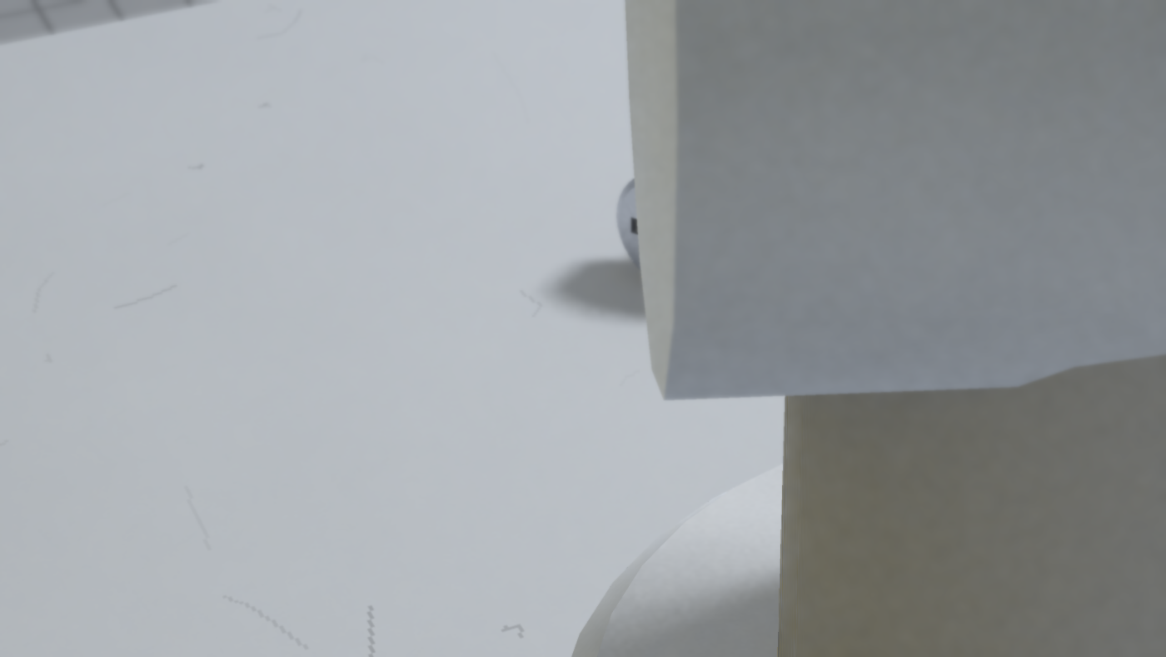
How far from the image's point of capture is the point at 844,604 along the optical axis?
242 mm

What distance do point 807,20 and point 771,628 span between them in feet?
0.398

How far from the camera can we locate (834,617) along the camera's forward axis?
0.803 ft

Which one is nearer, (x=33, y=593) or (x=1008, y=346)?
(x=1008, y=346)

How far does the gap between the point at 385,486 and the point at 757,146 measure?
195 mm

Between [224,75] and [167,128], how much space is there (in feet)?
0.076

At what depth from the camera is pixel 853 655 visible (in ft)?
0.799

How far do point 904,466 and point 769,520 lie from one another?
0.252ft

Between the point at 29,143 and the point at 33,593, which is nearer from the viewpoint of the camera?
the point at 33,593

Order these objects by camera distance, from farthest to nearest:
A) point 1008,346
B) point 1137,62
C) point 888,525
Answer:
point 888,525 > point 1008,346 > point 1137,62

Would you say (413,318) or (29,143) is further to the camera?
(29,143)

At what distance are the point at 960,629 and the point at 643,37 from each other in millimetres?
62

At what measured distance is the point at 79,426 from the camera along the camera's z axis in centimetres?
38.1

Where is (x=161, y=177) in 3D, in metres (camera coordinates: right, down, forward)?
(-0.077, -0.028, 0.447)

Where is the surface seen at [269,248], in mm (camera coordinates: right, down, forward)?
(-54, -14, 426)

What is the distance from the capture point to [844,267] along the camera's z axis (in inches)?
7.43

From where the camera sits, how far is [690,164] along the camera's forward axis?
0.593ft

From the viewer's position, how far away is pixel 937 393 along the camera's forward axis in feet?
0.715

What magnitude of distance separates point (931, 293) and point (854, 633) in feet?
0.198

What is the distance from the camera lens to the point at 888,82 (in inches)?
6.98

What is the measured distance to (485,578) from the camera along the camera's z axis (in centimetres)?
34.8

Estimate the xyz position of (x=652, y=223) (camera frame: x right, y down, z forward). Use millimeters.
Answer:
(6, -9, 220)

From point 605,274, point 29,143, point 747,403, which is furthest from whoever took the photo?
point 29,143
